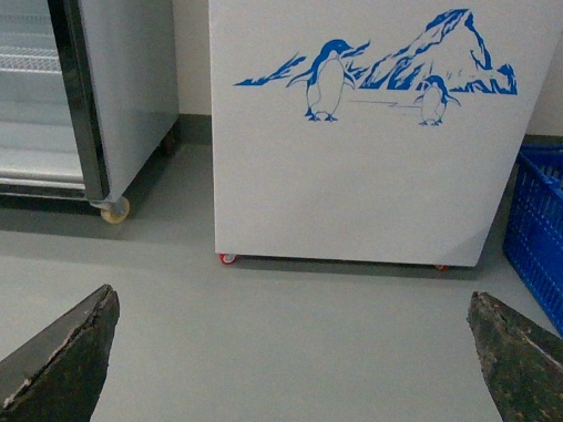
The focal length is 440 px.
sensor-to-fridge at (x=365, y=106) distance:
68.3 centimetres
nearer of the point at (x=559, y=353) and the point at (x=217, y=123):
the point at (x=559, y=353)
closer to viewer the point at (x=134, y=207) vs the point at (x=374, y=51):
the point at (x=374, y=51)
